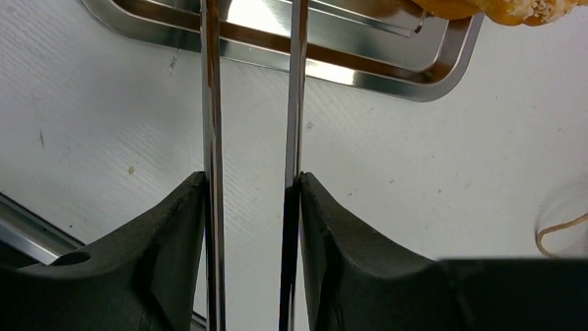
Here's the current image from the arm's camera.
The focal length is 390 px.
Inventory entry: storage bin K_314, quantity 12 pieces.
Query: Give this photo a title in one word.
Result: Reaching
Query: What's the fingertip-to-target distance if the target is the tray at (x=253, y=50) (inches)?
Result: approx. 3.9 inches
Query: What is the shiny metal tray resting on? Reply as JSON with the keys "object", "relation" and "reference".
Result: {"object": "metal tray", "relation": "on", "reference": "white surface"}
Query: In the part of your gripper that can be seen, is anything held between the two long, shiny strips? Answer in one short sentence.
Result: No, nothing can be seen held between the strips, though their far ends are out of view.
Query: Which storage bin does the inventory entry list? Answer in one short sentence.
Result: The entry lists storage bin K_314.
